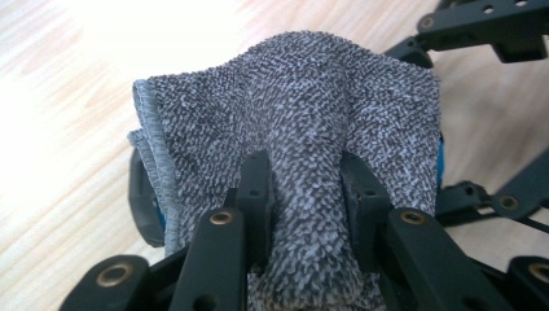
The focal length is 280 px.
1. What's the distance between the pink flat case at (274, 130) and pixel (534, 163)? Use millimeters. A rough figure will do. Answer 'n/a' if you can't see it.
n/a
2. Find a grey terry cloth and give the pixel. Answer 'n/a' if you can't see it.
(291, 130)
